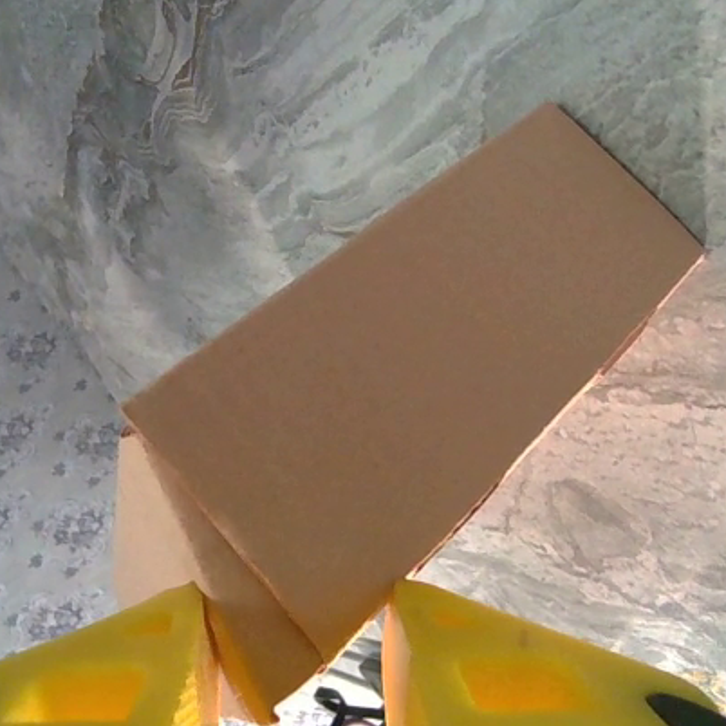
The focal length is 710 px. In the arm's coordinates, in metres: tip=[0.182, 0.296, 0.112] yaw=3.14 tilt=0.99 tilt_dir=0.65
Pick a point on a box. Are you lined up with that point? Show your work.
Box: pixel (307, 454)
Where the gripper would land if it went straight down: (691, 275)
Offset right in the image ≈ -0.013 m
Offset up in the image ≈ 0.014 m (measured parallel to the ground, though from here the point appears below the landing spot)
Image right, in the arm's axes = (cos(yaw), sin(yaw)) = (cos(3.14), sin(3.14)) = (-1.000, 0.002)
Image up, in the arm's axes = (-sin(yaw), cos(yaw)) = (-0.002, -1.000)
Move = offset right × image right + offset up × image up = -0.013 × (-1.000, 0.002) + 0.014 × (-0.002, -1.000) = (0.013, -0.014) m
Goal = tip + move = (0.182, 0.296) + (0.013, -0.014) = (0.195, 0.282) m
Length of the move = √(0.013² + (-0.014)²) = 0.019 m
Lined up (within 0.02 m)? 0.019 < 0.02, so yes
